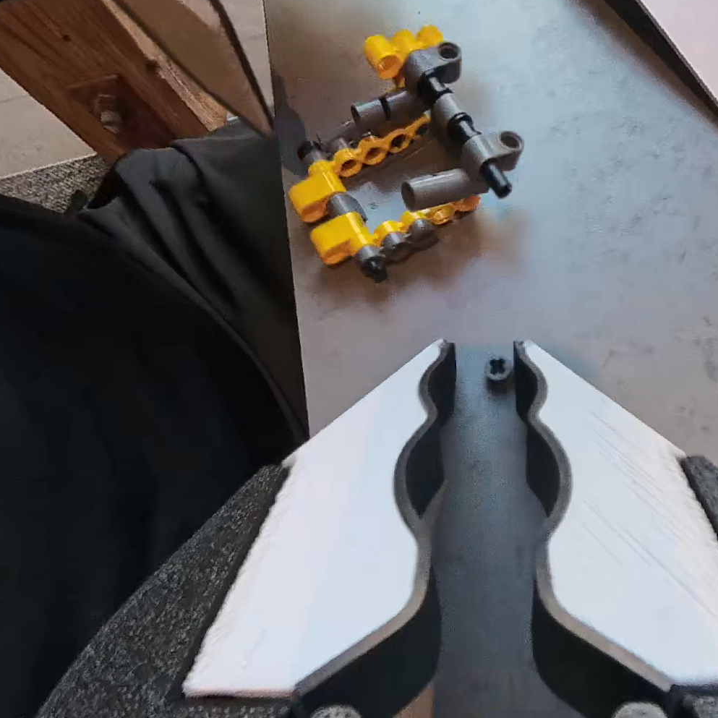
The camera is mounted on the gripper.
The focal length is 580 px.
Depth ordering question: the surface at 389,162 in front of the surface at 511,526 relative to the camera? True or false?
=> false
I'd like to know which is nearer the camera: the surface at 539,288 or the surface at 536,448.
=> Closer: the surface at 536,448
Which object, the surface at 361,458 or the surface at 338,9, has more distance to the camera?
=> It would be the surface at 338,9.
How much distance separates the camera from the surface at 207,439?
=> The camera is 228 millimetres from the surface at 207,439.
